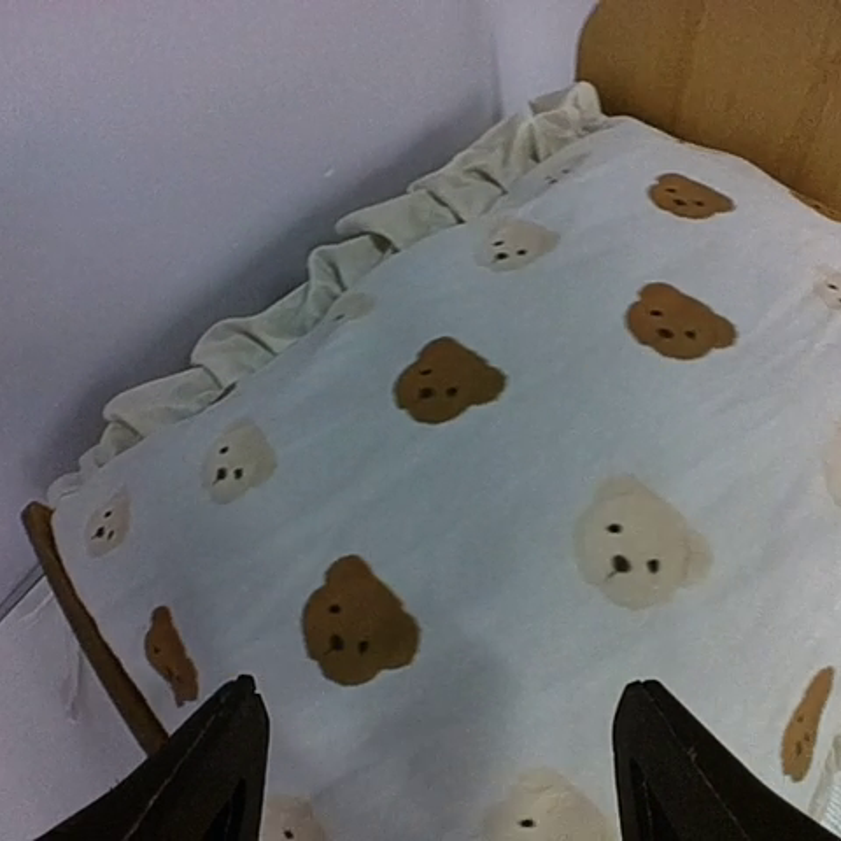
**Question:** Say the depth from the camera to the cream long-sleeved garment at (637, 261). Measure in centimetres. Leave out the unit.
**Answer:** Cream long-sleeved garment not visible

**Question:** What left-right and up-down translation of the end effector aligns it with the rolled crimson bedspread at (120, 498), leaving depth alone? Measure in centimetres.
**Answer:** Not in the image

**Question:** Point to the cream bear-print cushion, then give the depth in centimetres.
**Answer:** (603, 456), 16.9 centimetres

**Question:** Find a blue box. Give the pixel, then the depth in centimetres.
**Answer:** Not in view

